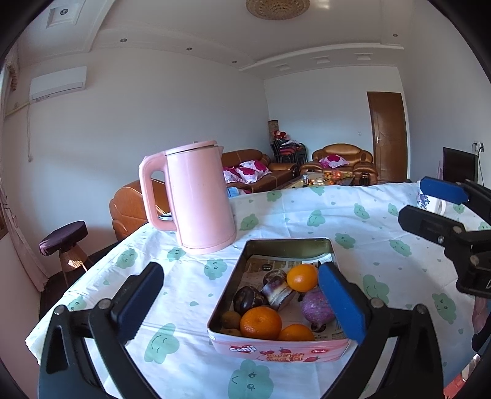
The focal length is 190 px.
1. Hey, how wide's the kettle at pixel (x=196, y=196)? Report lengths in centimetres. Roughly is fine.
18 cm
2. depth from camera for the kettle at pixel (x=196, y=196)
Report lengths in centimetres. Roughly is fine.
36 cm
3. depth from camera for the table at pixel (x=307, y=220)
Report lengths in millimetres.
460 mm
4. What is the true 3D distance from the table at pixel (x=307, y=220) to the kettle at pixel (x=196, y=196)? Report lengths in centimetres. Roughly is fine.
28 cm
